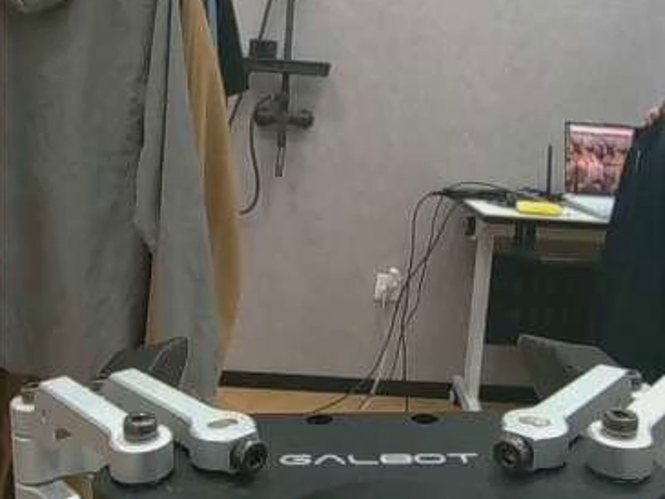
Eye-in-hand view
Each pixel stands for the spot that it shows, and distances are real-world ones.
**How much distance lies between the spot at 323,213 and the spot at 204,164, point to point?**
1.46m

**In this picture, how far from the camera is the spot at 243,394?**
2.51m

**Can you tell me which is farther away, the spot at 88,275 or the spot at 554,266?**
The spot at 554,266

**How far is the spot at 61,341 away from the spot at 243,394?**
1.60m

